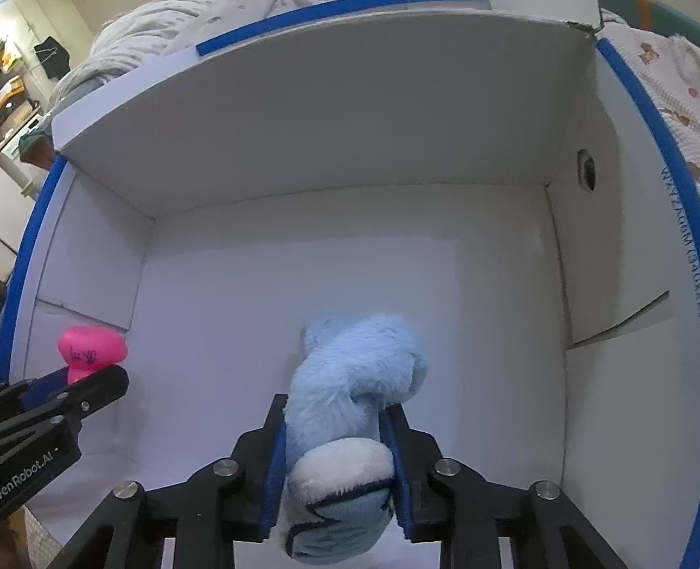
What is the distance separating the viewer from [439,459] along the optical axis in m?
0.077

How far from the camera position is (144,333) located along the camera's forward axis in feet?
0.761

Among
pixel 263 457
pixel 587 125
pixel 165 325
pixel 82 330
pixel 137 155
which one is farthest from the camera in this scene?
pixel 165 325

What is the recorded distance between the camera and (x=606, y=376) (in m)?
0.113

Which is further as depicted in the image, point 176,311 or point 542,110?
point 176,311

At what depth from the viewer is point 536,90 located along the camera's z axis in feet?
0.411

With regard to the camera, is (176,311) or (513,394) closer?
(513,394)

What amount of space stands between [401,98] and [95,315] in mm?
255

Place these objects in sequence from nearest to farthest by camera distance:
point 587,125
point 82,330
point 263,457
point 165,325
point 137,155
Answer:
point 263,457, point 587,125, point 82,330, point 137,155, point 165,325

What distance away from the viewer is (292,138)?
0.182 meters

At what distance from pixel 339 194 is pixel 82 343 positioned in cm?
18.5

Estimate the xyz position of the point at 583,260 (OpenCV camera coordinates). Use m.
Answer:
(0.123, -0.016, 0.145)

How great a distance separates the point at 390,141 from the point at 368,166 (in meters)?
0.027

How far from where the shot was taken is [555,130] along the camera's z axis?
145 millimetres

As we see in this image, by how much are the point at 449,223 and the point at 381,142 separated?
2.50 inches

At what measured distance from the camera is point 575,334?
151 mm

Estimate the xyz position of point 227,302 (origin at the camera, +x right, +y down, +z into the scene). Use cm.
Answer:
(-8.4, 1.1, 21.8)

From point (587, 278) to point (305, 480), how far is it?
159 millimetres

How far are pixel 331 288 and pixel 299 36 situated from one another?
0.142 meters

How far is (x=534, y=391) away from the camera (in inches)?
6.02

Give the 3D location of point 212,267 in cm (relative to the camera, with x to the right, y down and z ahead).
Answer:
(-10.1, -1.4, 23.3)

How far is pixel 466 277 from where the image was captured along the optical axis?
18.4 cm

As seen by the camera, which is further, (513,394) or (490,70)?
(513,394)
